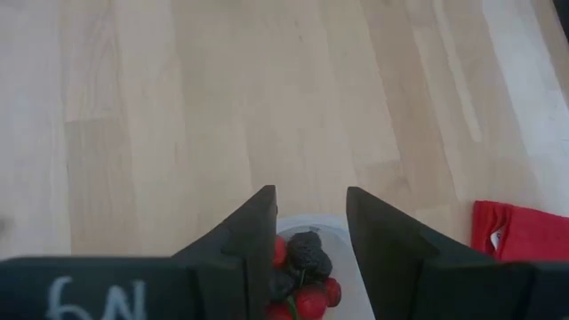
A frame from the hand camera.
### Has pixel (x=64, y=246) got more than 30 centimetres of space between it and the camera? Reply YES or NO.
NO.

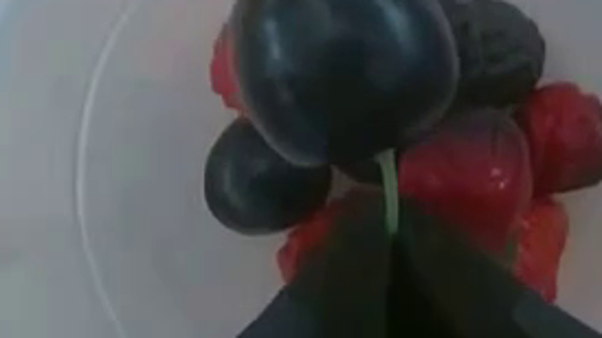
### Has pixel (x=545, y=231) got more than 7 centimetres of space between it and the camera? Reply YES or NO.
YES.

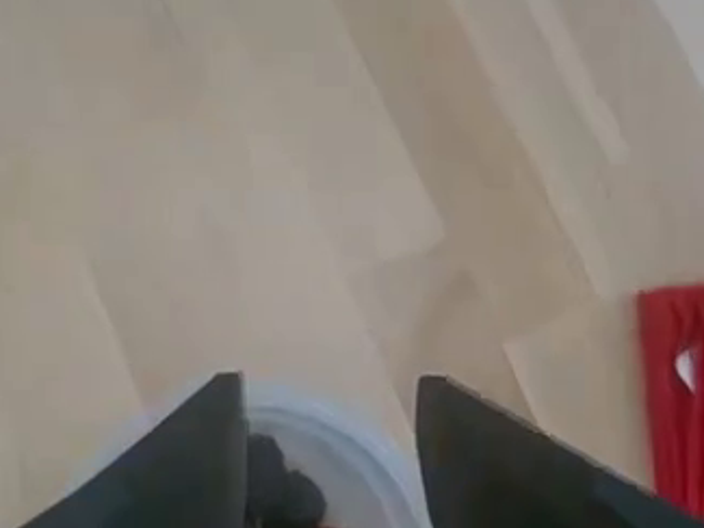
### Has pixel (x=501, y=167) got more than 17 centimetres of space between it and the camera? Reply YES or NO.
YES.

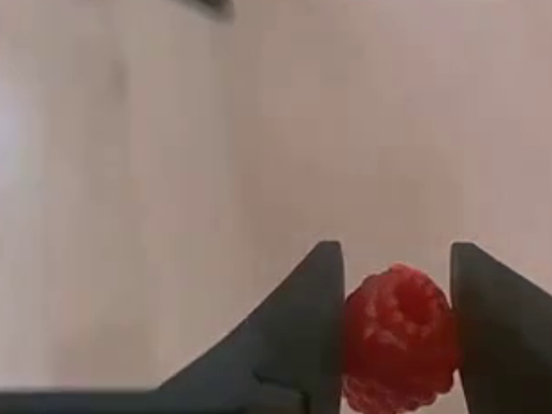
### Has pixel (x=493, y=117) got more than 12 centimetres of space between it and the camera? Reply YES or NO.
YES.

